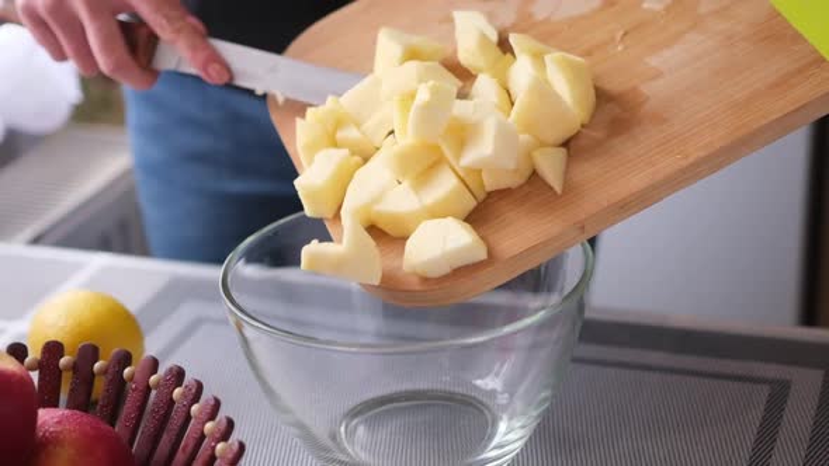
Query: Guess how far the bowl rim near <385, 345> is from the lens. Tell me briefly.
Result: It's roughly 92.1 cm from the lens.
Query: Guess how far the chopped apple piece near <443, 247> is from the lens. Tell me briefly.
Result: It's roughly 95.3 cm from the lens.
Query: Guess how far the lemon near <86, 327> is from the lens. Tell me briefly.
Result: It's roughly 107.1 cm from the lens.
